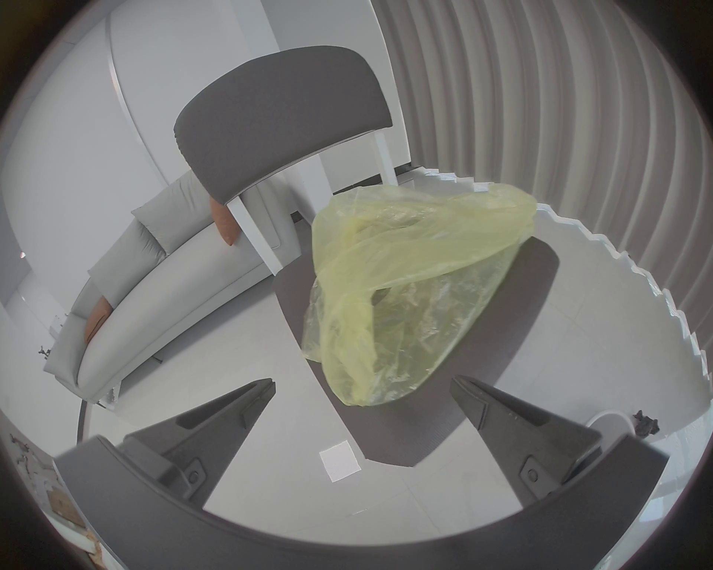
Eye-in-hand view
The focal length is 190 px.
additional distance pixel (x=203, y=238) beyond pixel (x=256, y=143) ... 584 mm
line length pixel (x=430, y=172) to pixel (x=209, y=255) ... 1923 mm
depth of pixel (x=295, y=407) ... 598 mm
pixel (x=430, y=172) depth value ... 1645 mm
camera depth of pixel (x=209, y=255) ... 729 mm
